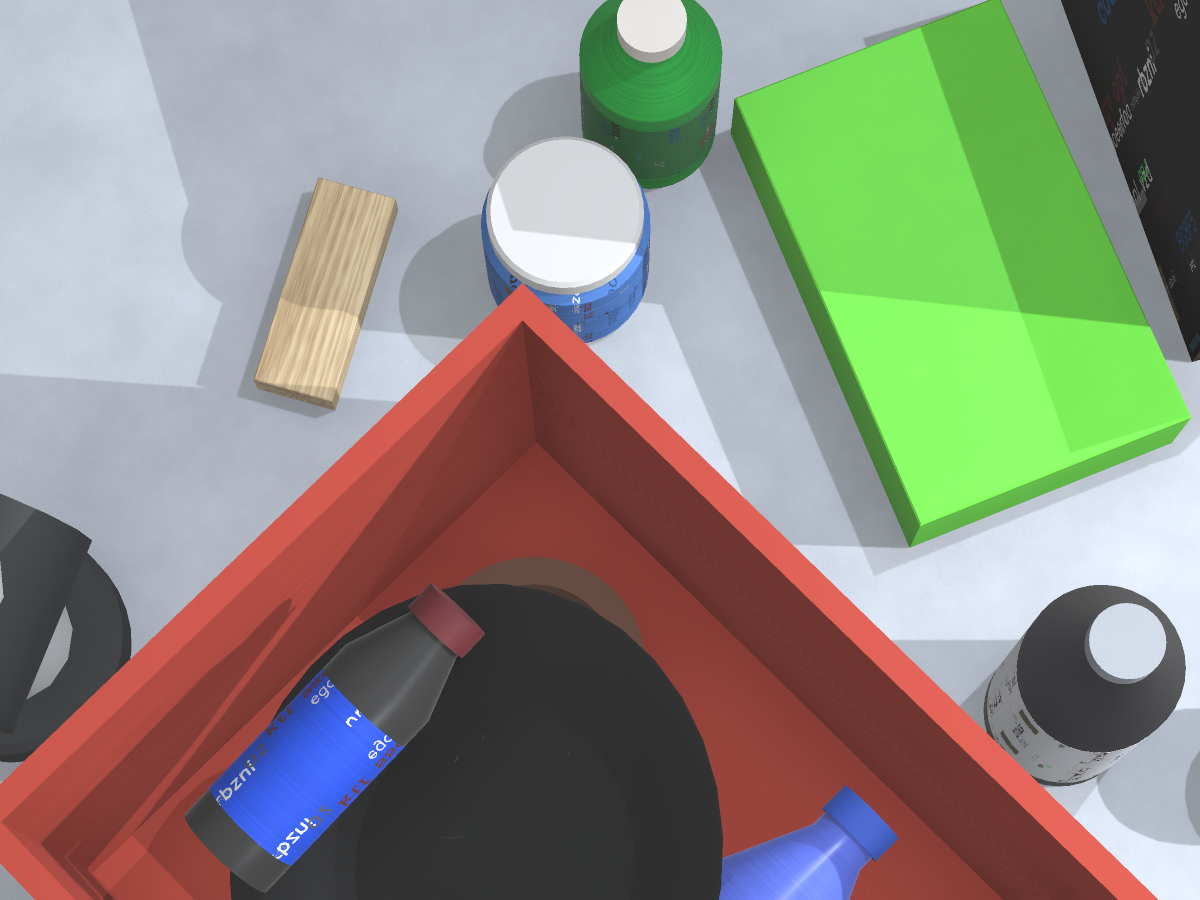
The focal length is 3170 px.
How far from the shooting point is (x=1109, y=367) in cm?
141.4

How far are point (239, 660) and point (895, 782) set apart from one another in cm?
29.7

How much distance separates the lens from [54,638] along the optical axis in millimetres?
1371

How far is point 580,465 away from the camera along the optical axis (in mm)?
1410

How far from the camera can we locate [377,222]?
57.72 inches

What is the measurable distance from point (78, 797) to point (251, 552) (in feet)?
0.443

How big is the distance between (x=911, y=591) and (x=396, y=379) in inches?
10.09

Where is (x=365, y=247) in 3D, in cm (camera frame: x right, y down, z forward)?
(-10.8, -9.3, 146.3)

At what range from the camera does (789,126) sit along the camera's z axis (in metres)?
1.440

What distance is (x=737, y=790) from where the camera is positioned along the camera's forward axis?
1424 millimetres

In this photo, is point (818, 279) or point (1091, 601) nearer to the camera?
point (1091, 601)

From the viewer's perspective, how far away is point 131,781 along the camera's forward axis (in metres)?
1.334

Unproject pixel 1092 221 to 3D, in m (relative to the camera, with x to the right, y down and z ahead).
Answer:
(0.222, -0.103, 1.429)

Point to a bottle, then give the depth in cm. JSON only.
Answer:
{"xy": [651, 85], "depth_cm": 137.9}

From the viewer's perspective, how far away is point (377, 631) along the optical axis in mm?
1262

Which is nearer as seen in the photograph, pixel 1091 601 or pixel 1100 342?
pixel 1091 601

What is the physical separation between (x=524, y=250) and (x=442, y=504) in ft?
0.387

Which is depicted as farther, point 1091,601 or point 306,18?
point 306,18
